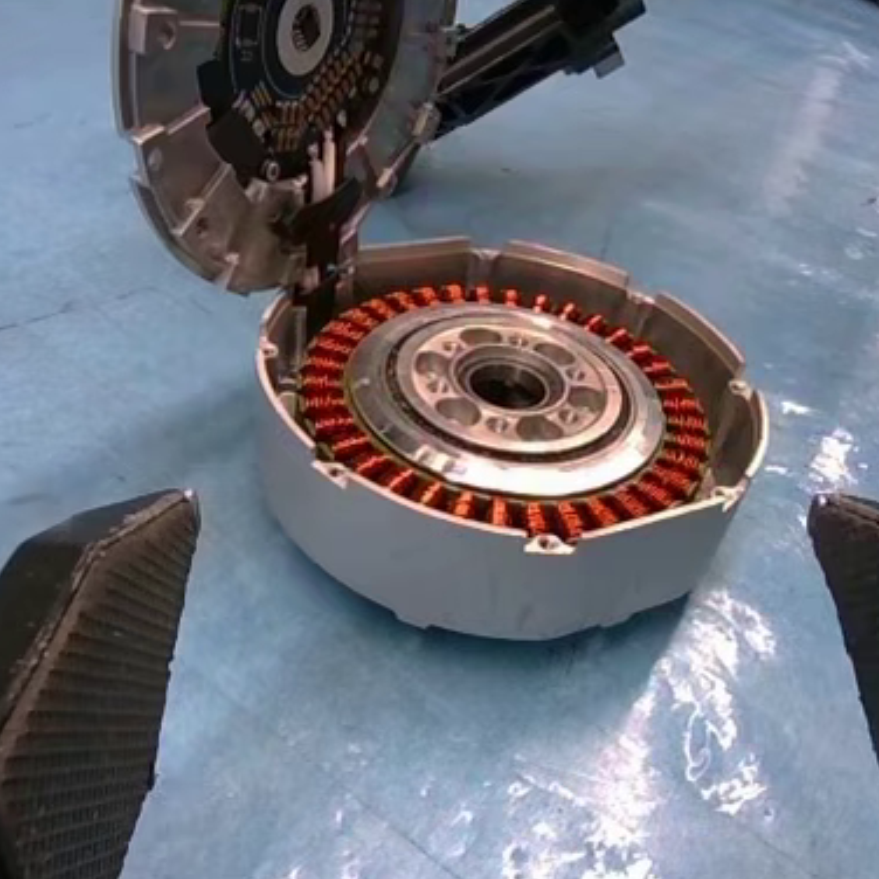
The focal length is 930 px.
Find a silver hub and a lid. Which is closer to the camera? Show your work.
Silver hub: pixel (445, 384), depth ≈ 16.9 cm
Lid: pixel (284, 15), depth ≈ 14.9 cm
Comparison: 14.9 < 16.9
Closer to the camera: lid
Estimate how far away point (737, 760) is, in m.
0.148
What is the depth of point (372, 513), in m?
0.138
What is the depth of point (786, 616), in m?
0.175
